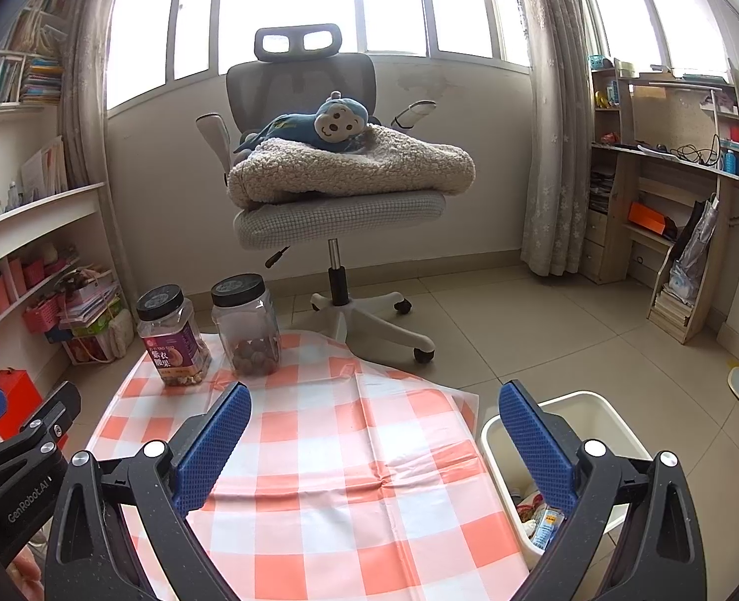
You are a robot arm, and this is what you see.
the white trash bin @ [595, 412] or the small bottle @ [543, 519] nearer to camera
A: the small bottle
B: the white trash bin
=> A
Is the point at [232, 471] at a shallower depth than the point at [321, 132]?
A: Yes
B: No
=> A
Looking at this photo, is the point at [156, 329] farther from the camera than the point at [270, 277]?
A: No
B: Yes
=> A
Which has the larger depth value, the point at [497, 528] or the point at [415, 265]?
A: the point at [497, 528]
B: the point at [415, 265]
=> B
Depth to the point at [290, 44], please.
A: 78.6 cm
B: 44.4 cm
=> A
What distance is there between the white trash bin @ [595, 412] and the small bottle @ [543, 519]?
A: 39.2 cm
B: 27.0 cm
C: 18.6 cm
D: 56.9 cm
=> C
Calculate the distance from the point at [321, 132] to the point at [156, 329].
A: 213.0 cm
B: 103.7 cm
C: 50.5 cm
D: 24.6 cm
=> C
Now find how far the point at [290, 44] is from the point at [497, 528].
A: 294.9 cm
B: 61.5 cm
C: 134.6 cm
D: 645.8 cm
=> C
